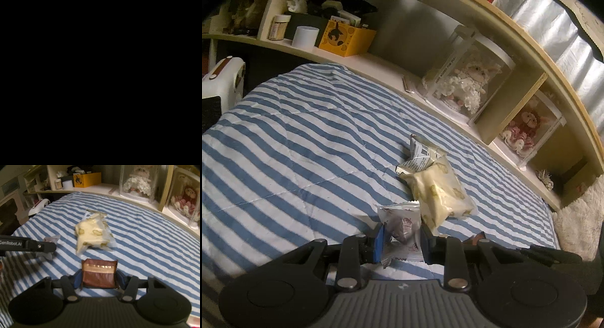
Query: The silvery crinkled snack packet located at (403, 224) is how far from the camera? Measure in cm. Digits only.
Result: 14.1
Query: From where this photo was taken, how far away is point (467, 191)? Measure in cm. Digits only.
Result: 29.5
Query: Tell me which of point (433, 189) and point (450, 35) sits nearer to the lens.
Result: point (433, 189)
Query: In terms of distance to the camera, which is greater: the printed wrapper located at (420, 155) or point (278, 252)?
Result: printed wrapper located at (420, 155)
Query: Compute the depth difference, point (348, 117) minus point (457, 280). Measure in cm. Digits only.
Result: 18.0
Query: Tell me the distance between the silvery crinkled snack packet located at (403, 224) and the printed wrapper located at (420, 155). Measure in cm. Digits only.
Result: 12.6
Query: How far off is point (303, 142) from whoever took this picture? Measure in cm. Digits only.
Result: 18.4
